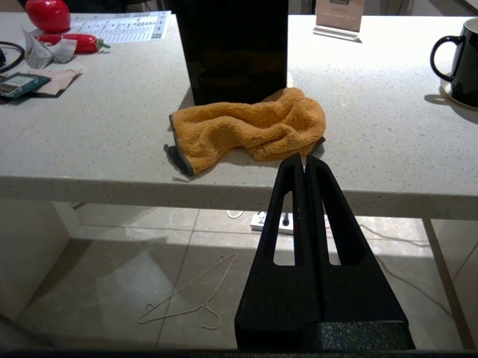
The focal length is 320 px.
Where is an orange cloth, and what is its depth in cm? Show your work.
Pixel: (248, 130)
Endpoints: (175, 144), (325, 116)
Size in the image = √((325 - 175)² + (144 - 116)²) = 153 px
Real size ≈ 17.0 cm
Depth = focal length × real size / size in the image = 320 × 17.0 / 153 = 35.6 cm
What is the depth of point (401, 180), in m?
0.345
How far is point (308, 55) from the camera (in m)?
0.603
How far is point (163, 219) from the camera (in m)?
1.592
